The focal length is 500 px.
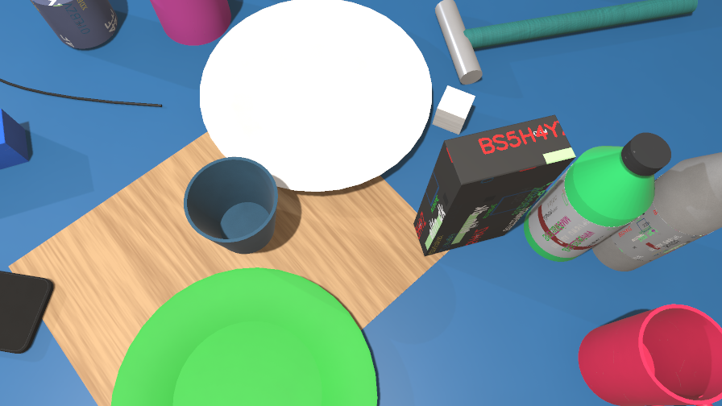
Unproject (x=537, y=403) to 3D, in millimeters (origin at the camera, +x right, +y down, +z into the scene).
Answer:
(164, 187, 462)

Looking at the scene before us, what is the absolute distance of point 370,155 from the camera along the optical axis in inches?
21.37

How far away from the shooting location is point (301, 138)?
55.8 cm

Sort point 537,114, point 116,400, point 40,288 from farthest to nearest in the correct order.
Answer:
point 537,114, point 40,288, point 116,400

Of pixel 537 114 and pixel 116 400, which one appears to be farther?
pixel 537 114

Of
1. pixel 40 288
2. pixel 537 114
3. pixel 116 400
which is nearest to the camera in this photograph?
pixel 116 400

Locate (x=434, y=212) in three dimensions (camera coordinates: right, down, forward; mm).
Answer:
(65, 8, 434)

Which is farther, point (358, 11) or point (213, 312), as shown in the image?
point (358, 11)

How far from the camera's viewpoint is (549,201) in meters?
0.46

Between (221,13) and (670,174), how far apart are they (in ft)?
1.65

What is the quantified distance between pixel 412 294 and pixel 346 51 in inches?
12.03

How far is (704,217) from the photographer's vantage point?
383mm

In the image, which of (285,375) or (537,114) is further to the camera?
(537,114)

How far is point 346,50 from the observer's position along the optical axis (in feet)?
1.99

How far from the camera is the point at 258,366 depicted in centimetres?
46.3

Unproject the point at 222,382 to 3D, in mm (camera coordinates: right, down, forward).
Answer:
(-127, 165, 457)

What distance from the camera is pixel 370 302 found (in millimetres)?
493

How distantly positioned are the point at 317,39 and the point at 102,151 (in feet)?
0.92

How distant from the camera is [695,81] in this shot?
611mm

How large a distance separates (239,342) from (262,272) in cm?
6.9

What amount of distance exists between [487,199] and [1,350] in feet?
1.51

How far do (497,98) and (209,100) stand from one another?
1.101 ft

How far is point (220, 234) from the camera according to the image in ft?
1.67
